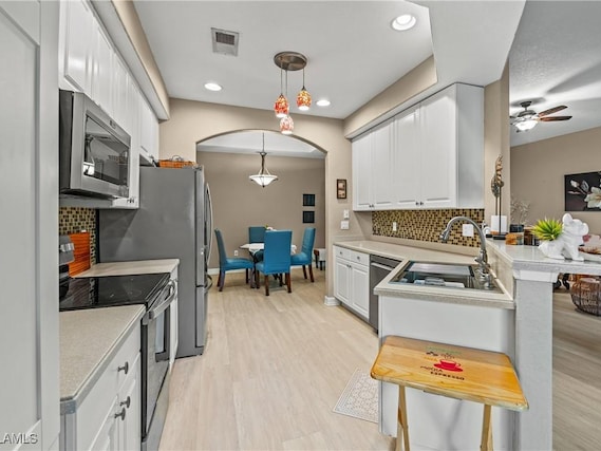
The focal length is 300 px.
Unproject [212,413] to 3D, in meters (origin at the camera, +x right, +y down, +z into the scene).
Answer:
(-0.58, 1.24, 1.96)

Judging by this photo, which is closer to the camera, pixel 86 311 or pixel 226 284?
pixel 86 311

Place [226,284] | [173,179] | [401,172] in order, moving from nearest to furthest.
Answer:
1. [173,179]
2. [401,172]
3. [226,284]

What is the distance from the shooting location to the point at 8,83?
477 millimetres

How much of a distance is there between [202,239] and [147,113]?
1.37 m

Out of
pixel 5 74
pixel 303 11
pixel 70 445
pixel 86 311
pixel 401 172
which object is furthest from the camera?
pixel 401 172

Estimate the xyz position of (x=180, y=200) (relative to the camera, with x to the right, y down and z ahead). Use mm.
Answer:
(-1064, -223, 2633)

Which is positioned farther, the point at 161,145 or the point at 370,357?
the point at 161,145

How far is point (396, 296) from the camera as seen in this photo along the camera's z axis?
1639 millimetres

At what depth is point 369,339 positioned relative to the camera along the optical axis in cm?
309

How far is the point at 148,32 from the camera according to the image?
7.53 ft

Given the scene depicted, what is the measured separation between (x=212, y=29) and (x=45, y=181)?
87.4 inches

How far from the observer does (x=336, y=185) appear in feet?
14.2

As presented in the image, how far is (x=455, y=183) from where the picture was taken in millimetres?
2635

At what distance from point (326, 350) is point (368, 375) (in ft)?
1.80

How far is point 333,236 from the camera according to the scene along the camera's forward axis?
4314mm

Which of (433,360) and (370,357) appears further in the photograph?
(370,357)

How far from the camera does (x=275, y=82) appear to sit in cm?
314

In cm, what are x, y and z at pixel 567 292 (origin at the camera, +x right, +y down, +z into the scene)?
(459, 114, 507)

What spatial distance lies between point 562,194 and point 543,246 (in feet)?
18.4

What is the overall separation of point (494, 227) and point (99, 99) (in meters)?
2.96

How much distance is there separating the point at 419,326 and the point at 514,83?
3074 millimetres

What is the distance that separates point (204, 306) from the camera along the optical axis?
2775 millimetres
